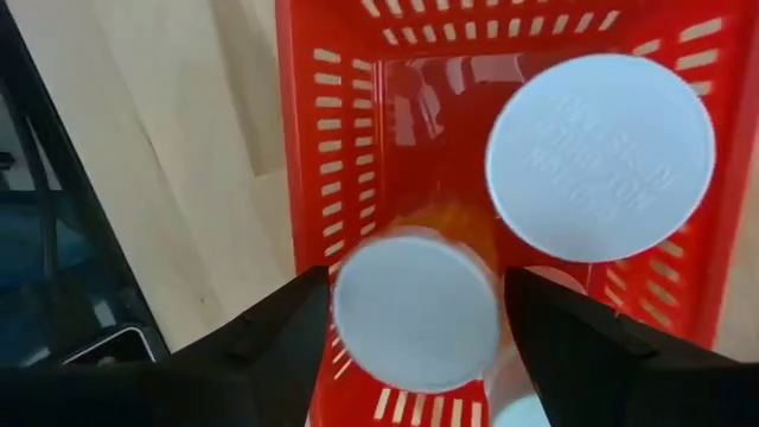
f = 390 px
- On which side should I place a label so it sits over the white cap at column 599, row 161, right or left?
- Right
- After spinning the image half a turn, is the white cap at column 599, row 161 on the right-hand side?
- No
